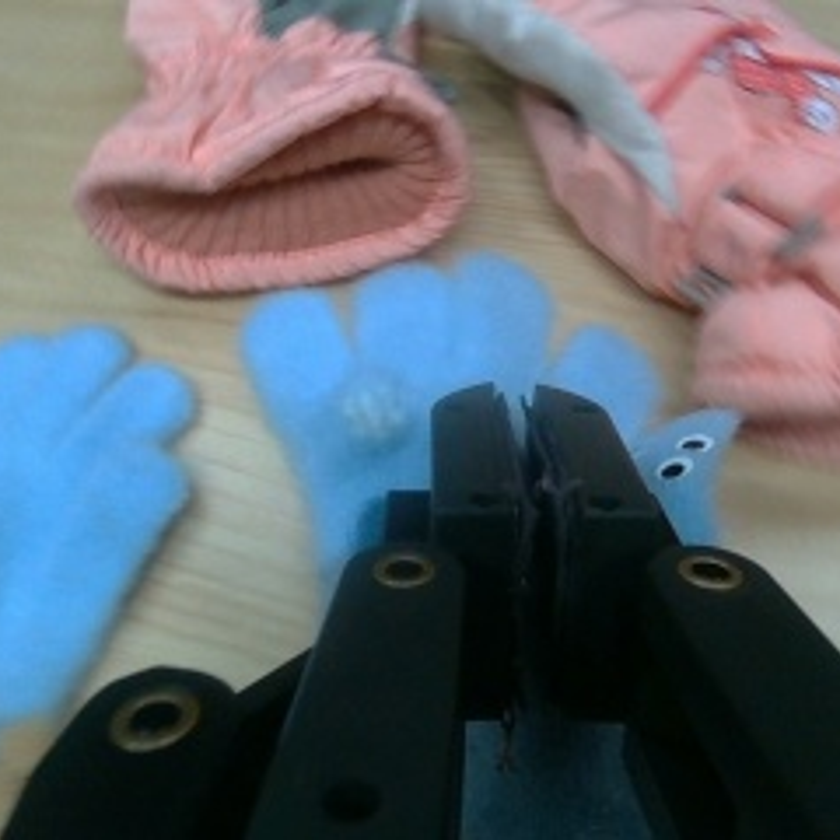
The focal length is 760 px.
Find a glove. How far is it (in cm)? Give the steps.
Position in the image: (274, 176)
Opposite edges: (96, 147), (463, 147)
Size in the image = 463 - 96 = 367 px
Actual size ≈ 9.0 cm
Distance from the camera = focal length × actual size / size in the image = 760 × 9.0 / 367 = 18.6 cm
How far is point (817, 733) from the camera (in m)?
0.052
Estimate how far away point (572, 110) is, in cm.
20.1
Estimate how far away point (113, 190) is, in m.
0.188
